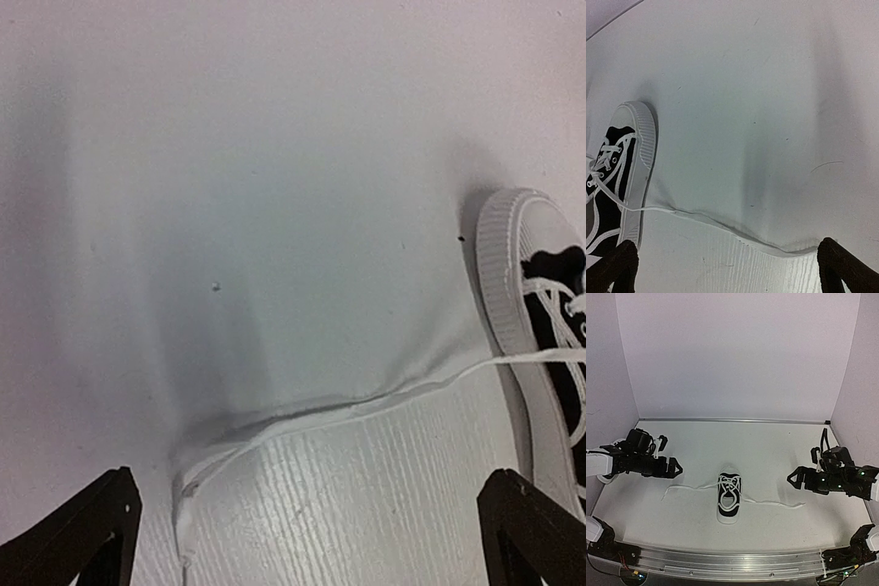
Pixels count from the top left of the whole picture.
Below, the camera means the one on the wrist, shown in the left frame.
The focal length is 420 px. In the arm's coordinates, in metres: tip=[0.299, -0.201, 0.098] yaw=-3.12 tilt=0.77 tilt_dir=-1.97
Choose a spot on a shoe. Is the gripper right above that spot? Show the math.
Shoe: at (575, 366)
Going straight down, the gripper lands at: (238, 444)
Gap right in the picture: about 0.170 m
Gap up in the picture: about 0.031 m
Picture right, in the arm's axes = (cos(yaw), sin(yaw)) = (cos(-3.12), sin(-3.12)) = (-1.000, -0.022)
Picture up, in the arm's axes = (-sin(yaw), cos(yaw)) = (0.022, -1.000)
Move = gap right * picture right + gap up * picture up = 0.170 * (-1.000, -0.022) + 0.031 * (0.022, -1.000) = (-0.169, -0.035) m
New position = tip + move = (0.299, -0.201) + (-0.169, -0.035) = (0.130, -0.236) m
Distance to move = sqrt((-0.169)^2 + (-0.035)^2) = 0.173 m
Lined up (within 0.02 m)? 0.173 >= 0.02, so no
